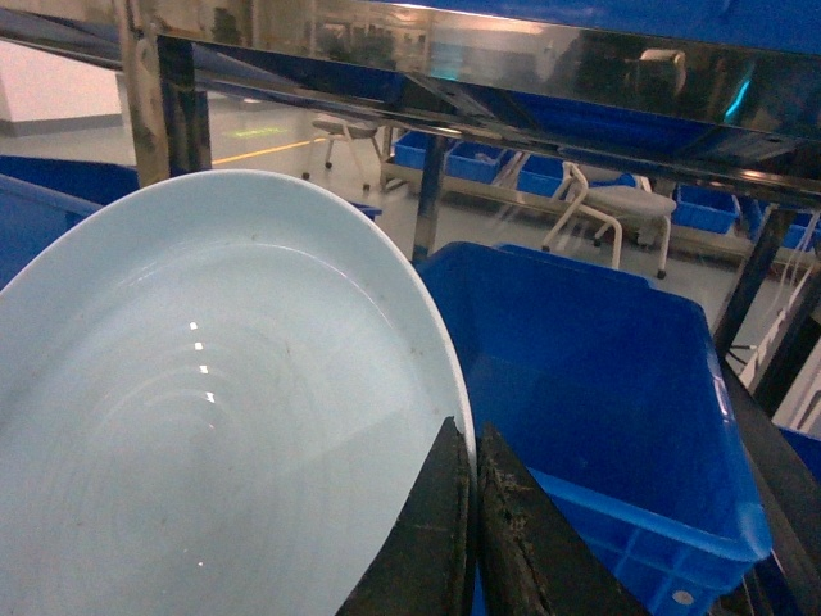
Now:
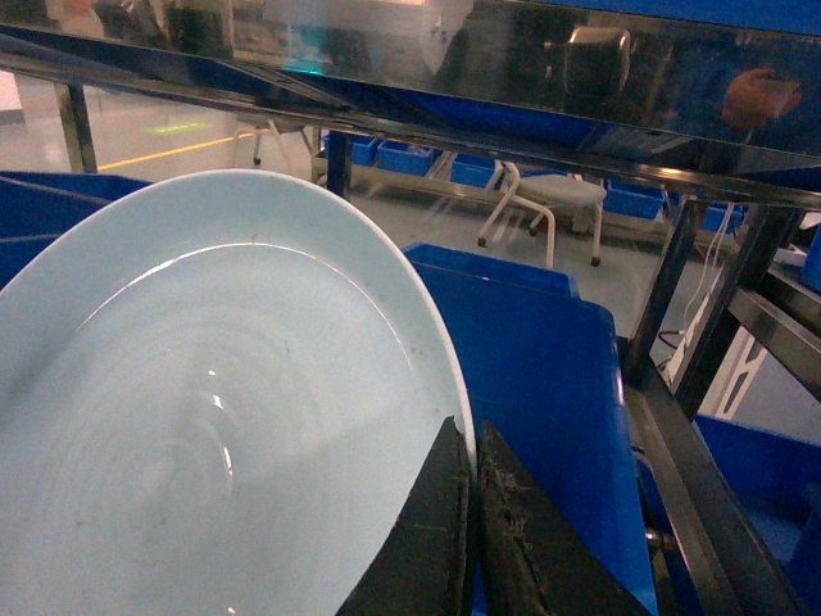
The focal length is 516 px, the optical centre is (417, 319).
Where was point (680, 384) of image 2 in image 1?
[754, 395]
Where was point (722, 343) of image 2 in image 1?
[799, 357]
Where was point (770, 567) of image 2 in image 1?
out of view
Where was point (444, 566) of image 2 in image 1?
on the gripper
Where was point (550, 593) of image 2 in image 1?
on the gripper
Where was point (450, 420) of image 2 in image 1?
on the gripper
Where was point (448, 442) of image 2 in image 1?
on the gripper
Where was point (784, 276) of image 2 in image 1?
out of view
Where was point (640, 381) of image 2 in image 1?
hidden
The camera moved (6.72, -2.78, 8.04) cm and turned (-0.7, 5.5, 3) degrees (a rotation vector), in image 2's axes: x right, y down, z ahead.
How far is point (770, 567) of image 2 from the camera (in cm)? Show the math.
Same point in image 1: out of view, so can't triangulate
Depth: about 48.6 cm
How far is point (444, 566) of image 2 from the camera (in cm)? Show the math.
Same point in image 1: it moves with the camera, so can't triangulate
Depth: about 6.5 cm
